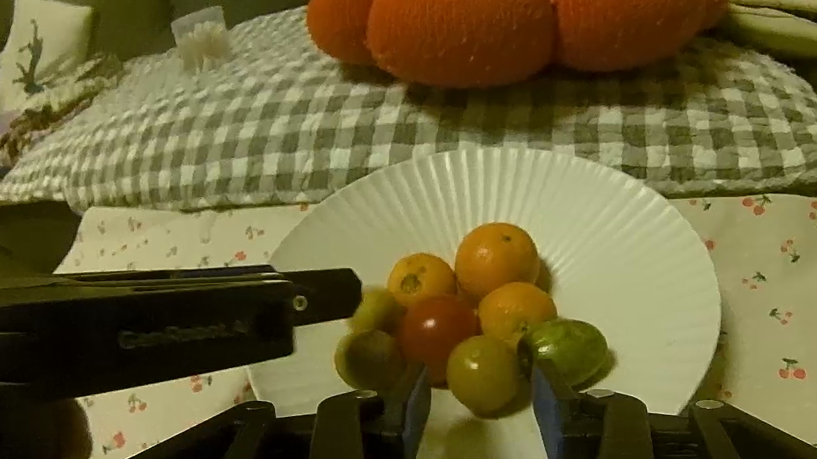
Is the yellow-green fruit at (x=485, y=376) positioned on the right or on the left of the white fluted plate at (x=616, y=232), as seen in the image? left
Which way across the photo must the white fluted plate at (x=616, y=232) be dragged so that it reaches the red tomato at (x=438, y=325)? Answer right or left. left
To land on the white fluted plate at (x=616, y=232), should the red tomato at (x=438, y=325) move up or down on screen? up
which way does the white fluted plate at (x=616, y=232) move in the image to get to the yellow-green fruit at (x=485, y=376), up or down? down
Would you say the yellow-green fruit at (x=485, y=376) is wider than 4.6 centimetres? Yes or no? No
